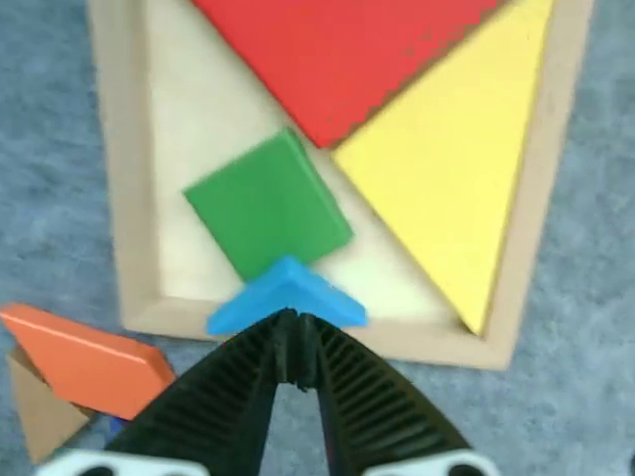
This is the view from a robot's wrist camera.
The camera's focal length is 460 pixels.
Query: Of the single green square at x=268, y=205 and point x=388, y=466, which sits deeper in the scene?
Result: single green square at x=268, y=205
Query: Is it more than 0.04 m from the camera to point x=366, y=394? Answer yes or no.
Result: yes
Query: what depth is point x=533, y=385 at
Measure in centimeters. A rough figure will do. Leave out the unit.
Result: 15
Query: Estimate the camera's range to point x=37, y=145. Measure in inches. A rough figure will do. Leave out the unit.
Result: 5
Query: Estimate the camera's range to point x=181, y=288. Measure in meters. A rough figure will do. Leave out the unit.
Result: 0.15
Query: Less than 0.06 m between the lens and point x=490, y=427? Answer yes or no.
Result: no
